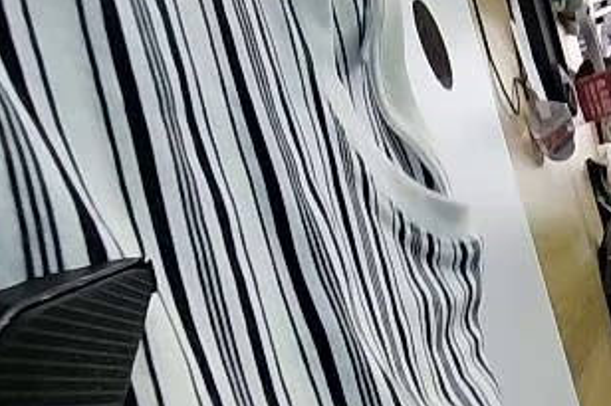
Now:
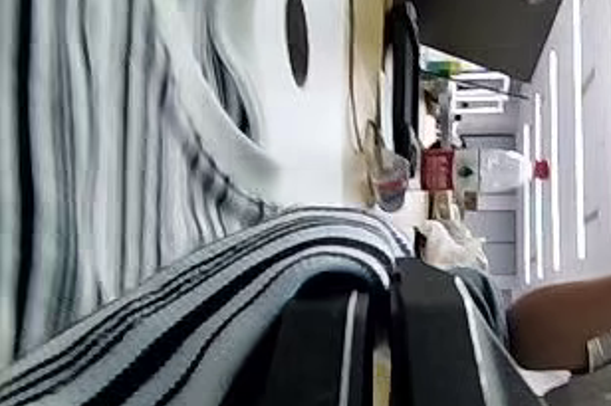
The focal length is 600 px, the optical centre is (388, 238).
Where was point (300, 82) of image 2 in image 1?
[448, 84]
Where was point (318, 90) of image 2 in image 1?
[462, 76]
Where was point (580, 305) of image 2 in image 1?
out of view
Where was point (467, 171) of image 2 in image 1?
out of view
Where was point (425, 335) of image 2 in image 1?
moved
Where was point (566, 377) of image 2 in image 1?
out of view
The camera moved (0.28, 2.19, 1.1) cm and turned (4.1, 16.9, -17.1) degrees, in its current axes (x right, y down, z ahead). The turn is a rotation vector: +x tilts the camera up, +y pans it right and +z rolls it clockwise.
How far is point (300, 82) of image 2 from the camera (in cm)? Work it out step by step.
Same point in image 1: (448, 84)
Lens distortion: small
With the camera's turn undone = (448, 84) rotated by (-4.1, -16.9, 17.1) degrees = (309, 126)
Disparity in y = 126 - 82 = 44 px
Pixels from centre = 126 - 238 = -112 px
Depth = (focal length * move down - pixels from centre * move ahead) / disparity = (600 * 2.19 - (-112) * 1.1) / 44 = (1314 - (-123.2)) / 44 = 1437.2 / 44 = 32.7 cm
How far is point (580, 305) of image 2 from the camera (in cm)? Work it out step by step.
Same point in image 1: out of view, so can't triangulate
Estimated depth ≈ 86.4 cm
